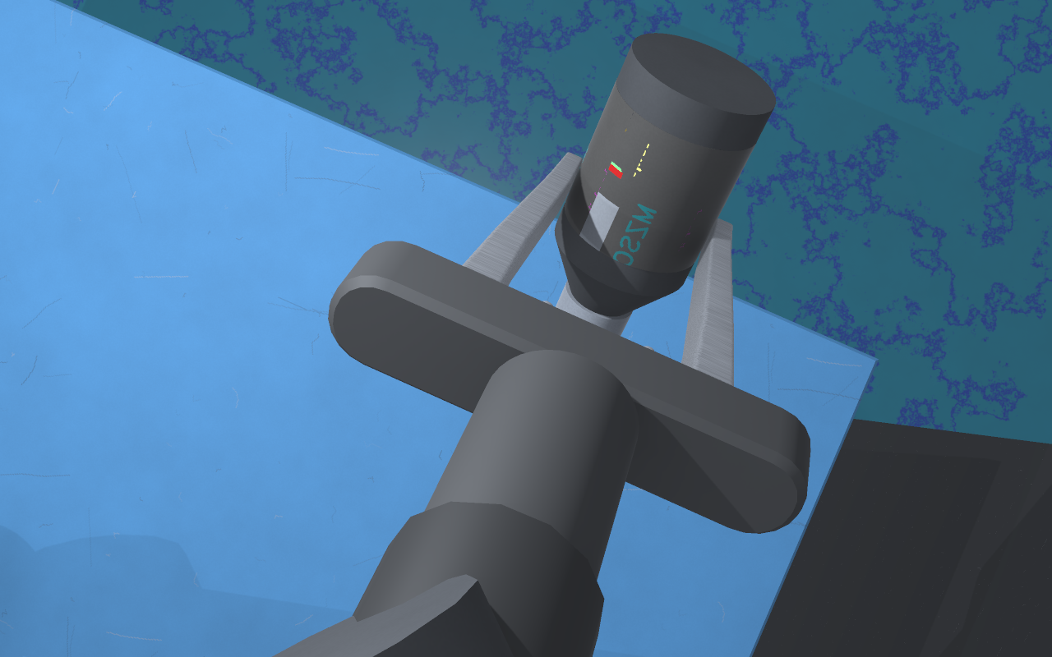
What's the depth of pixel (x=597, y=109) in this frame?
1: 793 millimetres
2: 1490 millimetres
2
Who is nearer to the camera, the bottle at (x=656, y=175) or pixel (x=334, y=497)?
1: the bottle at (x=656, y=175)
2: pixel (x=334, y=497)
1
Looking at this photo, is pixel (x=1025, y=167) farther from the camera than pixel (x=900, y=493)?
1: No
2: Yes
2
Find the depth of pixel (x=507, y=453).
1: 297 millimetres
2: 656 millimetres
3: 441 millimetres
1
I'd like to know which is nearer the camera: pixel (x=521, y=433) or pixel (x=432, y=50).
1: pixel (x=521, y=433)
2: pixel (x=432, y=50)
1
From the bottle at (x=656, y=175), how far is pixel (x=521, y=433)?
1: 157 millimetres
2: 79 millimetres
1
